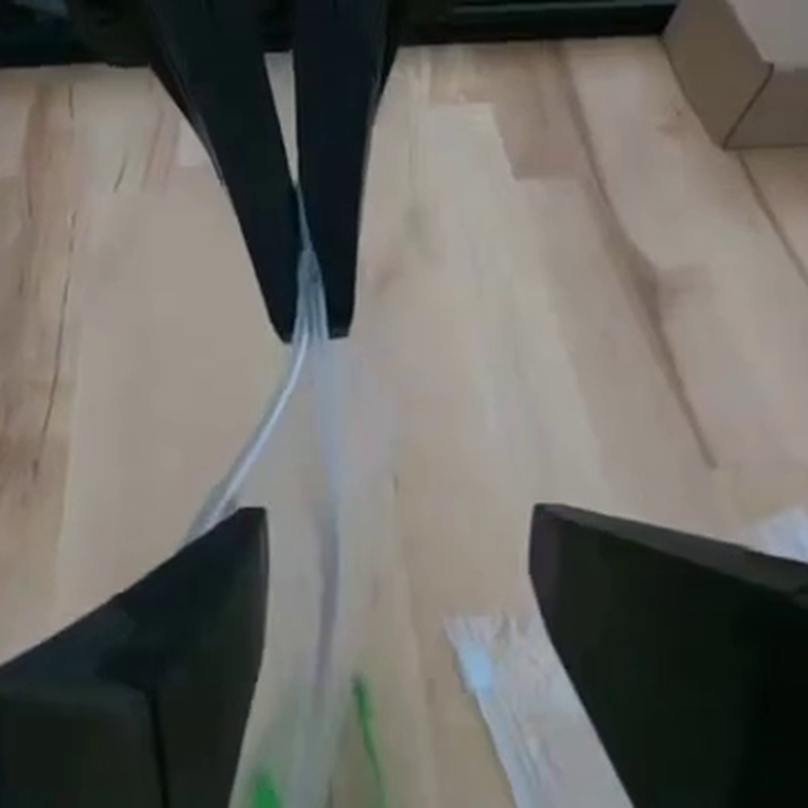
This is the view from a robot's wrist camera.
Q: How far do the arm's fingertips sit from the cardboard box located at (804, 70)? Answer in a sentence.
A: The cardboard box located at (804, 70) sits 15.3 in from the gripper's fingertips.
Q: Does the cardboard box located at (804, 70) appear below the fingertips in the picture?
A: No.
